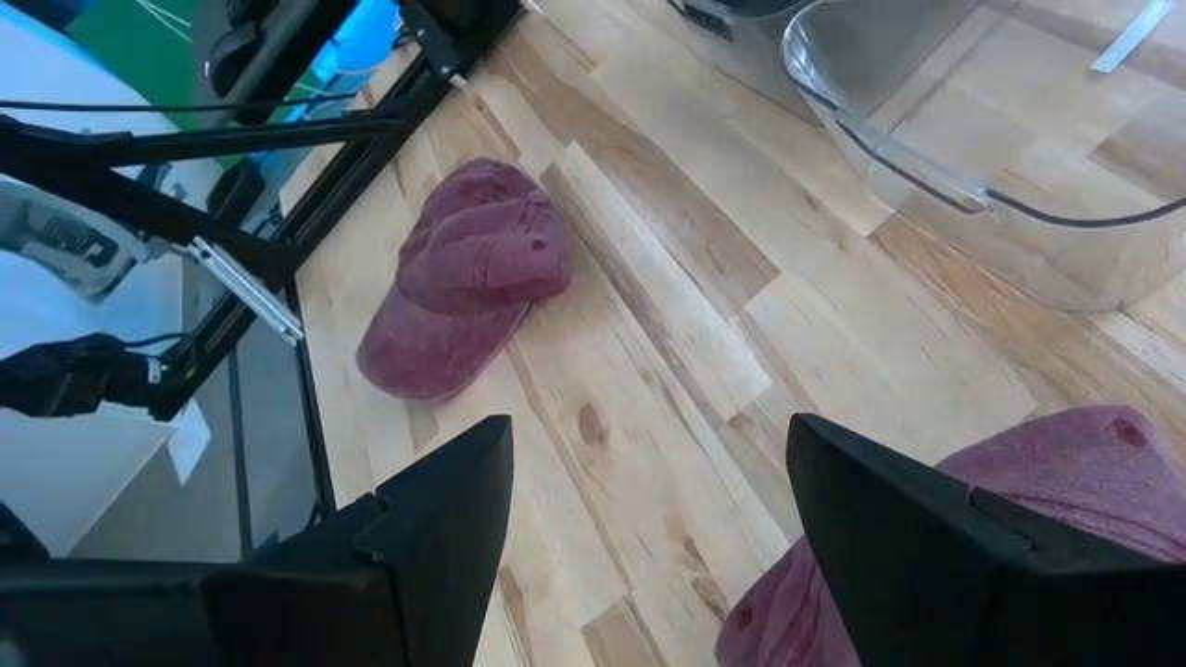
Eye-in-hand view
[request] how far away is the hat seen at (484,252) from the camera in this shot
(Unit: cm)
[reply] Around 41.8 cm.
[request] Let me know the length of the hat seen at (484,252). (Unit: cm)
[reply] Around 20.3 cm.
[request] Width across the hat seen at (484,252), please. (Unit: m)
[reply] Around 0.116 m.
